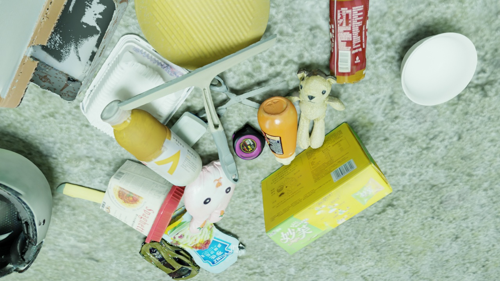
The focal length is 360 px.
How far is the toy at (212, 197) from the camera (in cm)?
68.1
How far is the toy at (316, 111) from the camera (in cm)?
61.5
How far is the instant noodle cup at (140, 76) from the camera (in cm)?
58.6
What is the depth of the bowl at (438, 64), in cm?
58.6
